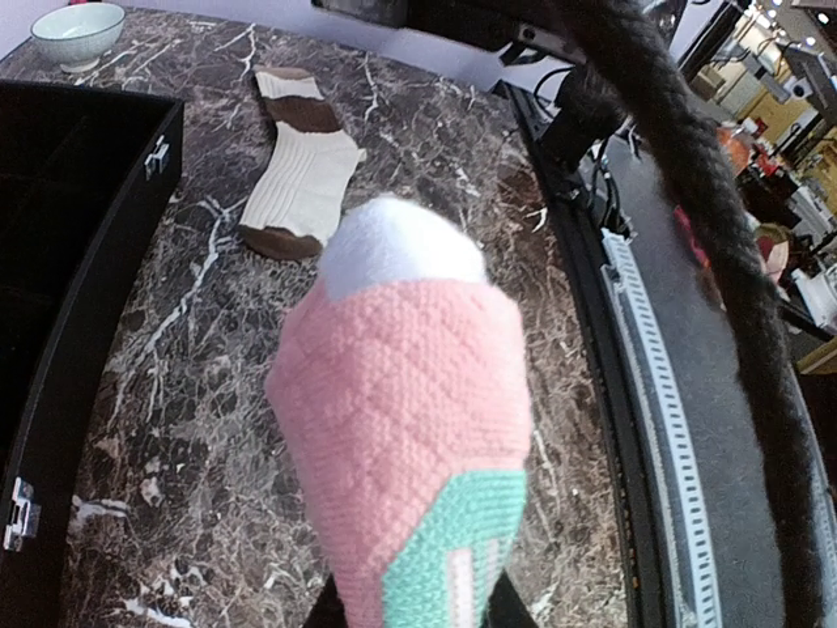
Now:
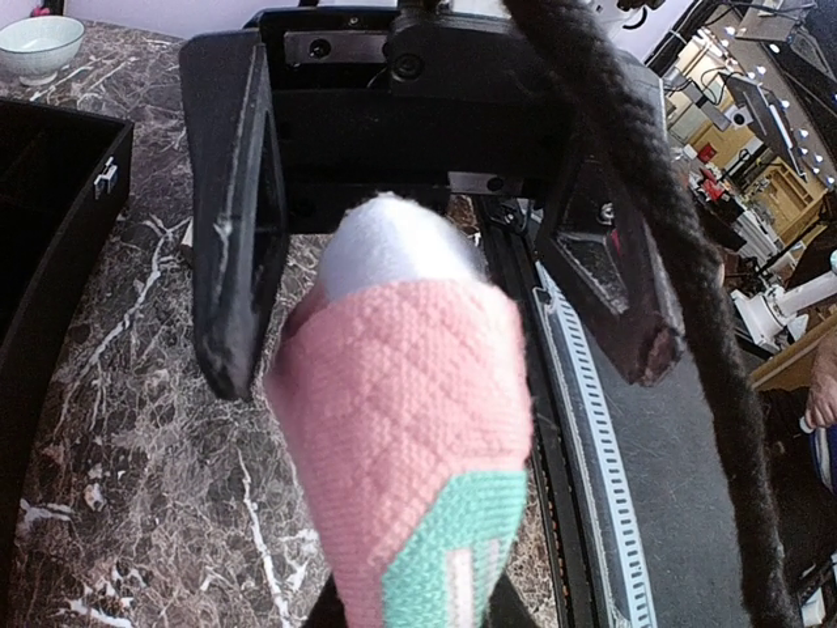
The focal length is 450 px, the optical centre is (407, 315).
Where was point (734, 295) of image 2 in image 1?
[795, 274]
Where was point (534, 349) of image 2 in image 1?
[604, 329]
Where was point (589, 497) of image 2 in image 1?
[660, 485]
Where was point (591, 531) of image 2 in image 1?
[662, 520]
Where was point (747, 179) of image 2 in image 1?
[799, 155]
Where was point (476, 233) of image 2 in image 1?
[543, 209]
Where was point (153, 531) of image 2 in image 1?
[215, 527]
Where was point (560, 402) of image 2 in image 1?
[632, 385]
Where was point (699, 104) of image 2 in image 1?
[757, 75]
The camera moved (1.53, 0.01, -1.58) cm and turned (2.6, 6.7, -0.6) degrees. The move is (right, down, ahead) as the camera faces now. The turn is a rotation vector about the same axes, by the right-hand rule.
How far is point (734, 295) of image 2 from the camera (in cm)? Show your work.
Match in image 1: (795, 274)
Lens distortion: too large to triangulate
Depth by eye ~ 88.0 cm
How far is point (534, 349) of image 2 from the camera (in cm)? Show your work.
Match in image 1: (604, 329)
Lens distortion: too large to triangulate
Depth by eye ~ 45.3 cm
